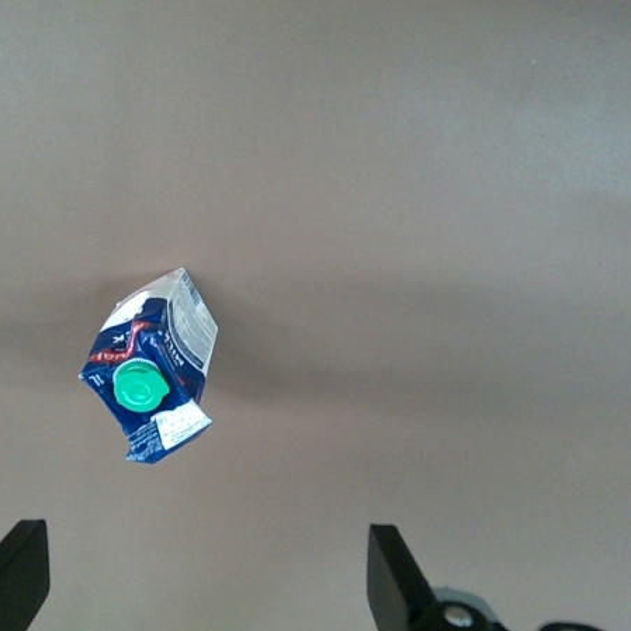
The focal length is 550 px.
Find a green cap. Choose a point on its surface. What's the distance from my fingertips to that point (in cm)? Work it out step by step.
Where the fingertips would meet: at (213, 537), depth ~ 16.4 cm
Green cap: at (141, 387), depth ~ 35.0 cm
Ahead = object depth - fingertip depth = 35.0 - 16.4 = 18.6 cm
Right of the fingertips ~ -5.9 cm
Down from the fingertips ~ -2.9 cm
Total distance = sqrt(ahead**2 + right**2 + down**2) = sqrt(18.6**2 + (-5.9)**2 + (-2.9)**2) = 19.7 cm
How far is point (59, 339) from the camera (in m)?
0.52
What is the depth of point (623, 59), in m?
0.47
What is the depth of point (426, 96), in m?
0.47
